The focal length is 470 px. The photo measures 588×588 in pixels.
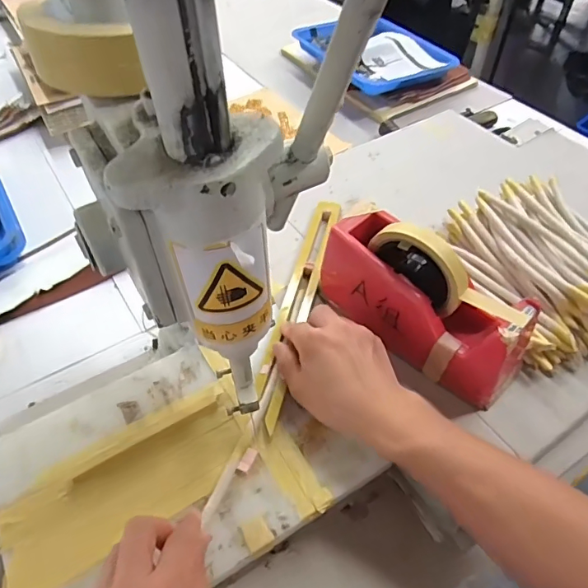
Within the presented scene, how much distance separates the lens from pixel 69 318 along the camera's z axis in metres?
0.58

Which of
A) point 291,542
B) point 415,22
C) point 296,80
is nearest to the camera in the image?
point 291,542

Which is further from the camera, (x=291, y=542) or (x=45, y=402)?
(x=45, y=402)

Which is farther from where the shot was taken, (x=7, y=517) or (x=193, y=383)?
(x=193, y=383)

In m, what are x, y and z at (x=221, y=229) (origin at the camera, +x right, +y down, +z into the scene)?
(-0.035, -0.031, 0.230)

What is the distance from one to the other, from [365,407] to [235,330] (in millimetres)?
133

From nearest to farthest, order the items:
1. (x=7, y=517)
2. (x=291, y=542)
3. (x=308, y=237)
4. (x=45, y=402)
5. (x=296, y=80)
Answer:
(x=7, y=517) < (x=291, y=542) < (x=45, y=402) < (x=308, y=237) < (x=296, y=80)

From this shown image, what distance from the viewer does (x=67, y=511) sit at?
37.4cm

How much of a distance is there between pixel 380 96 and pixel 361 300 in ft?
1.74

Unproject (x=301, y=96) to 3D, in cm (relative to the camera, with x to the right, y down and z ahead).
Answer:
(1.4, -35.9, 86.1)

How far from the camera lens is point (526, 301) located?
386 millimetres

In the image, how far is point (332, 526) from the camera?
419 mm

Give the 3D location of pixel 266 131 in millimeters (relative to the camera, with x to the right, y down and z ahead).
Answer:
(-13, -80, 231)

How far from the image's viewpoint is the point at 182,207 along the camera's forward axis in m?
0.22

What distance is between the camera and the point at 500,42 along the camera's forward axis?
5.987 feet

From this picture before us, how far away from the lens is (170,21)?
0.554 ft

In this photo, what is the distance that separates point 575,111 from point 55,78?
6.728ft

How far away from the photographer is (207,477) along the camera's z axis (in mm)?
392

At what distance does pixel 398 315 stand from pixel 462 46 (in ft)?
6.31

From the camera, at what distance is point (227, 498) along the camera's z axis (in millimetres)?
381

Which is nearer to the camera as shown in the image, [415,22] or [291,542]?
[291,542]

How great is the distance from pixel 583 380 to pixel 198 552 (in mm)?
370

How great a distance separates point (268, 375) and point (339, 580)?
0.592 feet
